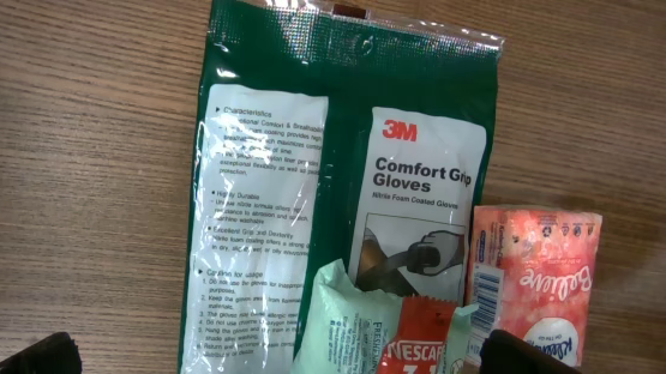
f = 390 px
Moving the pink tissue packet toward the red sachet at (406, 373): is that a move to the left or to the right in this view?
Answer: Left.
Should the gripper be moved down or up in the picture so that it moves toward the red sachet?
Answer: Down.
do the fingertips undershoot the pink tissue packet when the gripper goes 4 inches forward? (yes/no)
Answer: No.
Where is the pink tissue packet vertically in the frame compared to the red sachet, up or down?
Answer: Up.
